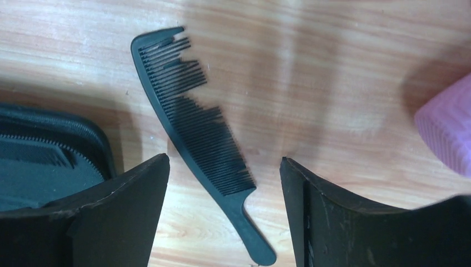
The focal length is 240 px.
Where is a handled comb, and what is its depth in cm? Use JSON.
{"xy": [205, 139], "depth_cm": 14.5}
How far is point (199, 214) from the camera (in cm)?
18.5
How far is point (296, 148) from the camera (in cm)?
14.6
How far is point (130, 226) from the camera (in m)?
0.095
